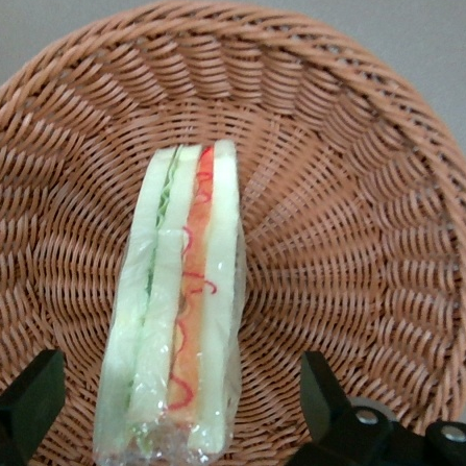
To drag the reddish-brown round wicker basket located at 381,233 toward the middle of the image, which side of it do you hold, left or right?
left
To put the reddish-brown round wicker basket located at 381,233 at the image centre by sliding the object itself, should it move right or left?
left
